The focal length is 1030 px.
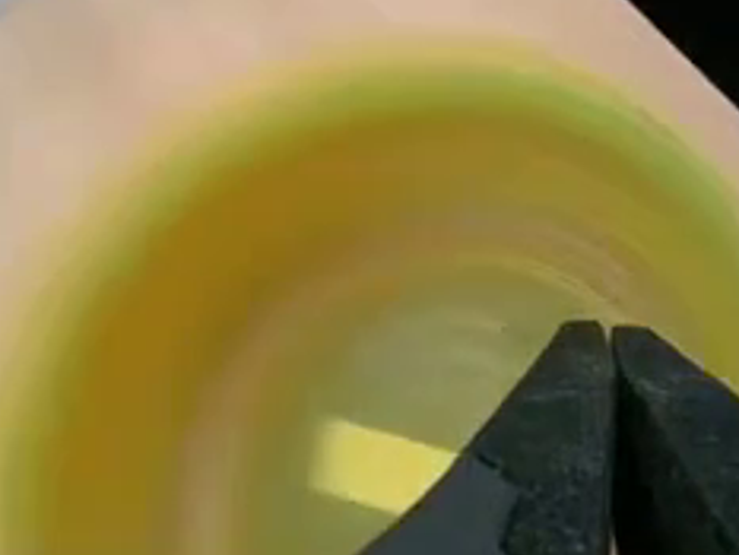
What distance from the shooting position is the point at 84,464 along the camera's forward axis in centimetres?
21.4

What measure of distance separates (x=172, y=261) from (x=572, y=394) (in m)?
0.142

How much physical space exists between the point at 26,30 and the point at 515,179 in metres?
0.155

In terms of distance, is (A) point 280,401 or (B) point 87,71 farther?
(B) point 87,71

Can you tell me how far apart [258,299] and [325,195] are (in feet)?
0.086

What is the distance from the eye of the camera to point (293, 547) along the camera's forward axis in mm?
211

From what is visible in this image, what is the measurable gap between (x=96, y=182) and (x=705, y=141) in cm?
14.8

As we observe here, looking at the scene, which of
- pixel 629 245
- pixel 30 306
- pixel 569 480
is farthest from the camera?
pixel 30 306

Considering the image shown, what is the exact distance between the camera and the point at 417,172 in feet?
0.701

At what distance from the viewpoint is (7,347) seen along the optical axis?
0.826 ft

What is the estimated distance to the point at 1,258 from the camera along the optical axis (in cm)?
26.3

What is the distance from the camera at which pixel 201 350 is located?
0.725 feet

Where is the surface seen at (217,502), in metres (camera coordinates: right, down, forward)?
(-0.030, 0.045, 0.218)

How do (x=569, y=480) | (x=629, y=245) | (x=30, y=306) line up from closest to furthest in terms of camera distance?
(x=569, y=480) → (x=629, y=245) → (x=30, y=306)

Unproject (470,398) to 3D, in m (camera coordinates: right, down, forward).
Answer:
(0.021, 0.024, 0.210)

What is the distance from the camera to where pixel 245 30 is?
267 mm

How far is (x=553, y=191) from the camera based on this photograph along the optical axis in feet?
0.679

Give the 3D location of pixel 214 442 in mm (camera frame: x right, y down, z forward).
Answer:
(-31, 34, 221)

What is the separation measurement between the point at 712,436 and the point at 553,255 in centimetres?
13.8

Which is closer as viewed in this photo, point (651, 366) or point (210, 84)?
point (651, 366)

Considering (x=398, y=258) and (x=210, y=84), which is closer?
(x=398, y=258)

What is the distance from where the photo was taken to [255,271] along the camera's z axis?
8.67 inches
